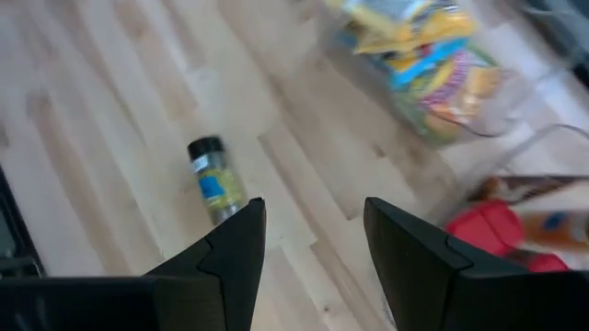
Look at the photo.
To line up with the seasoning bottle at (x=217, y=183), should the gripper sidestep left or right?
left

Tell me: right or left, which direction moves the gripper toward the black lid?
left

